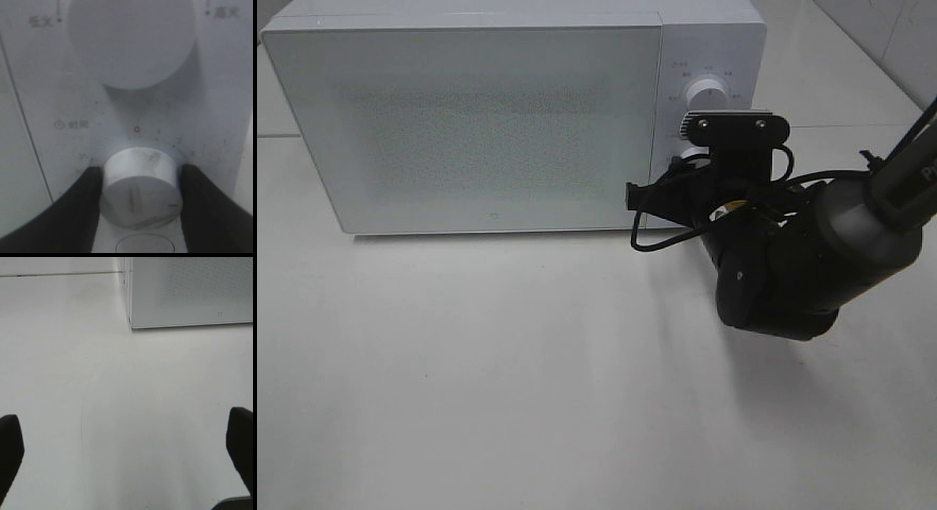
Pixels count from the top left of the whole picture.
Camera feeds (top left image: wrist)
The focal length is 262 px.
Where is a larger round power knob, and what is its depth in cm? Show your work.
Location: (132, 39)
Edges: (73, 44), (191, 44)
Span in pixels = 191 - 73 = 118 px
Real span: about 3.5 cm
Distance = focal length * real span / span in pixels = 262 * 3.5 / 118 = 7.8 cm
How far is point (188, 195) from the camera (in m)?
0.102
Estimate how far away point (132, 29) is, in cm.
7.4
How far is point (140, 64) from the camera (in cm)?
8.0
